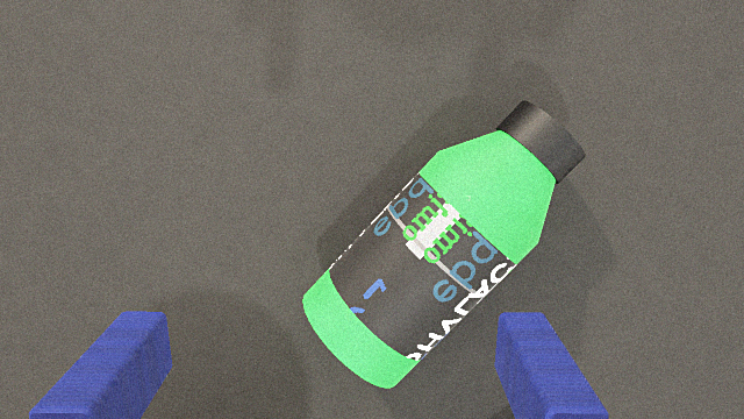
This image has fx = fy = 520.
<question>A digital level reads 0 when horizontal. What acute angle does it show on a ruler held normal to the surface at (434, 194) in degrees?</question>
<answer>48</answer>
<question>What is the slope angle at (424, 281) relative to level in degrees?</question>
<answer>1</answer>
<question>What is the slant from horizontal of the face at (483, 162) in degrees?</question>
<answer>44</answer>
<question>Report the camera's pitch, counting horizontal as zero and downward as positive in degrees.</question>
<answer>82</answer>
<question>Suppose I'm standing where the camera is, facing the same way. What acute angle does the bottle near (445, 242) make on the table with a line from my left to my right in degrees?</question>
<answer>47</answer>
